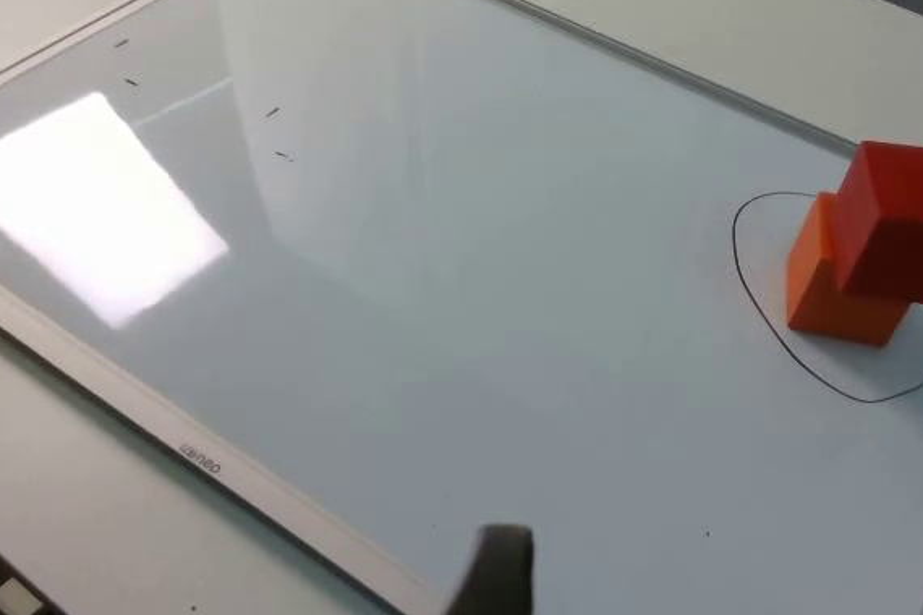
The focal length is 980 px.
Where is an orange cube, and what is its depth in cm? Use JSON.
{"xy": [816, 308], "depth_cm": 48.0}
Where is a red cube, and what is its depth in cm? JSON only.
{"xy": [914, 222], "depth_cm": 40.7}
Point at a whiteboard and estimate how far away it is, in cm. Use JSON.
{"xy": [446, 292], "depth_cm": 50.0}
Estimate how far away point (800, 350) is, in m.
0.490
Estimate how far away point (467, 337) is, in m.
0.481
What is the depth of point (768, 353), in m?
0.487
